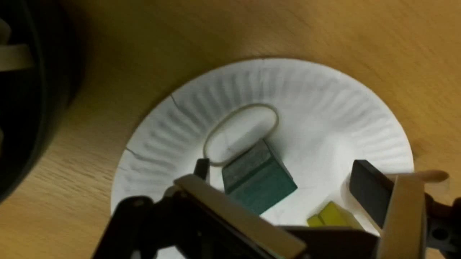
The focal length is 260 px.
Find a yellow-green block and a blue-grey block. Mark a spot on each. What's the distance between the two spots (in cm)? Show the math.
Yellow-green block: at (332, 216), depth ≈ 21.5 cm
Blue-grey block: at (261, 185), depth ≈ 17.1 cm
Offset across the image ≈ 7.1 cm
Depth offset = 21.5 - 17.1 = 4.4 cm
Distance = √(offset across the image² + depth offset²) = √(7.1² + 4.4²) = 8.4 cm
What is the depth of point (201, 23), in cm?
16.8
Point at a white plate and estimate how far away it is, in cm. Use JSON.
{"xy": [324, 104], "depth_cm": 18.7}
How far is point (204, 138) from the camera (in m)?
0.193
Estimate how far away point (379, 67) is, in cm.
18.9
